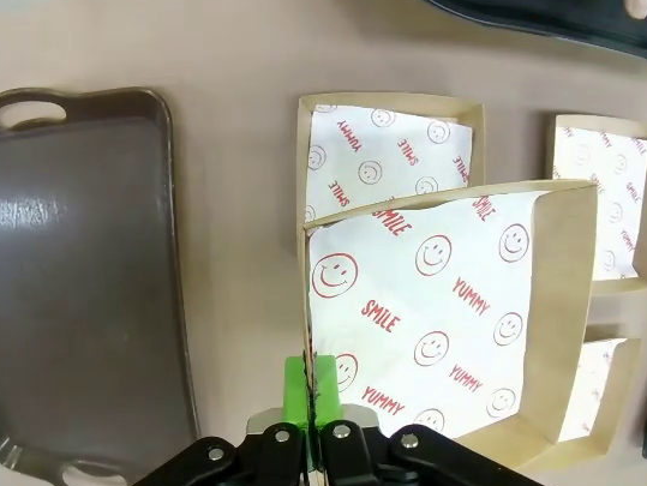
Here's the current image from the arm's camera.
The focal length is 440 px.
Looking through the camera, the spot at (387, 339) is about 6 inches away.
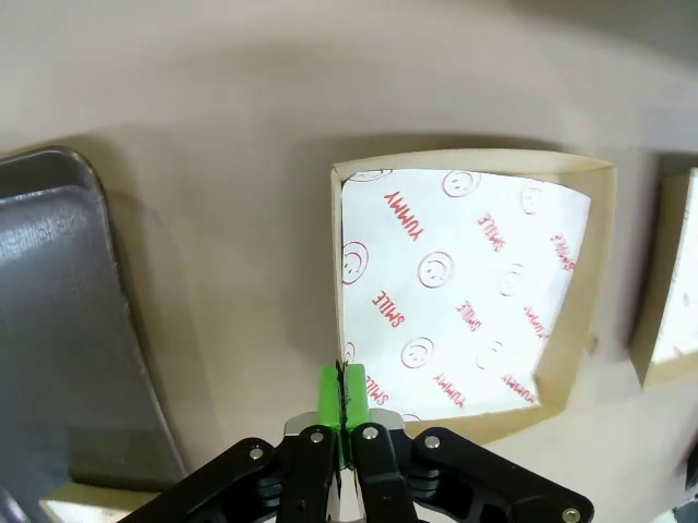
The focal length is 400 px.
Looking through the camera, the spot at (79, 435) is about 8 inches away.
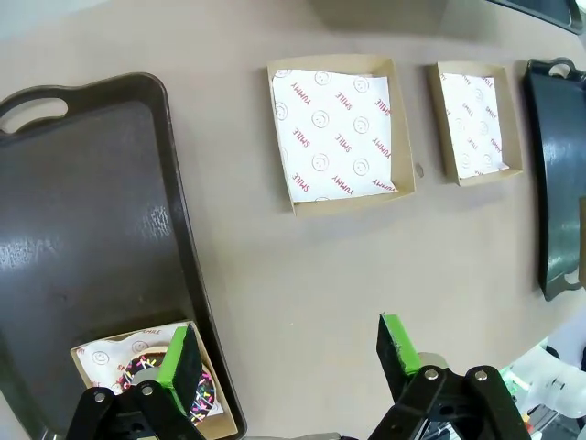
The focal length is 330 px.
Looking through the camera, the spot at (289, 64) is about 11 inches away.
